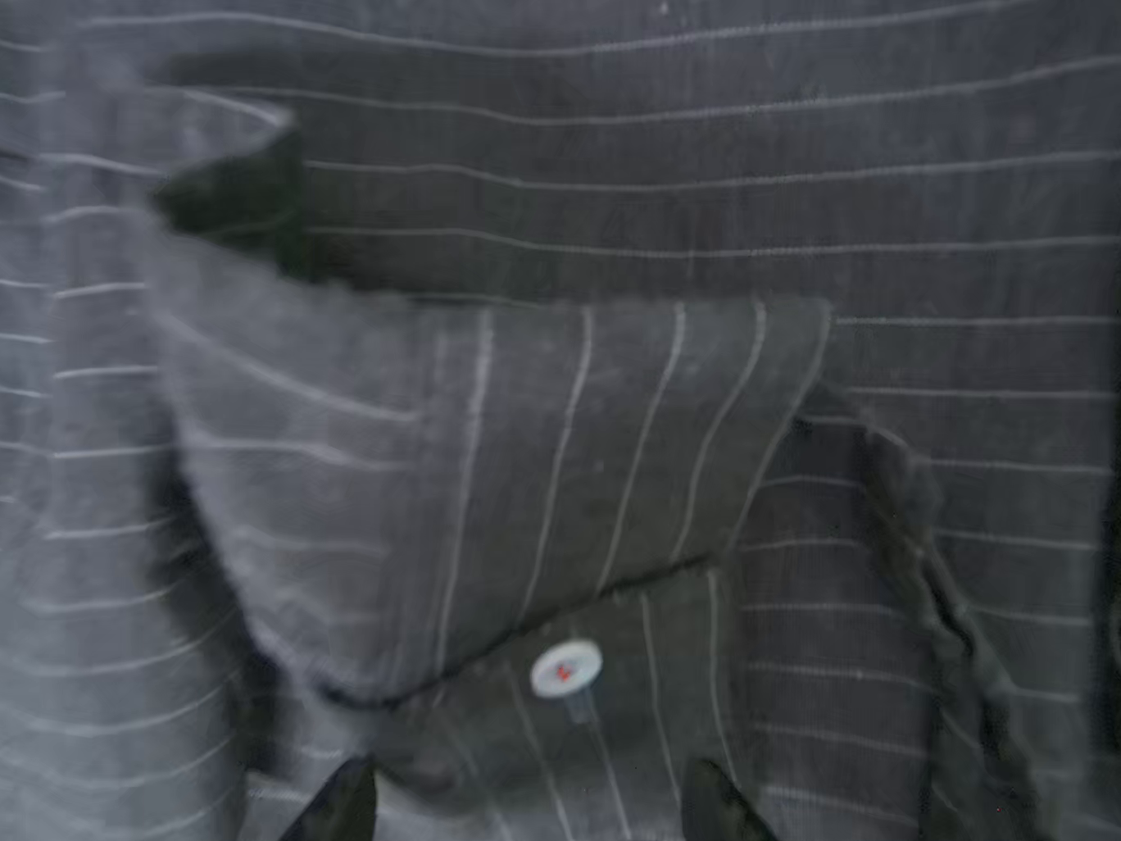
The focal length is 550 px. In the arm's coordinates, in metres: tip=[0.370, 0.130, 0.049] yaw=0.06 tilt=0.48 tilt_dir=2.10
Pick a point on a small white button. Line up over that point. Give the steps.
Small white button: pixel (567, 667)
Going straight down, the gripper lands at: (553, 718)
Offset right in the picture ~ 0.007 m
Offset up in the picture ~ 0.020 m
Picture right, in the arm's axes = (cos(yaw), sin(yaw)) = (cos(0.06), sin(0.06)) = (0.998, 0.060)
Picture up, in the arm's axes = (-sin(yaw), cos(yaw)) = (-0.060, 0.998)
Move = offset right * picture right + offset up * picture up = 0.007 * (0.998, 0.060) + 0.020 * (-0.060, 0.998) = (0.006, 0.020) m
New position = tip + move = (0.370, 0.130) + (0.006, 0.020) = (0.376, 0.150) m
Distance to move = sqrt(0.006**2 + 0.020**2) = 0.021 m
Lined up before the move (within 0.02 m)? 0.021 >= 0.02, so no
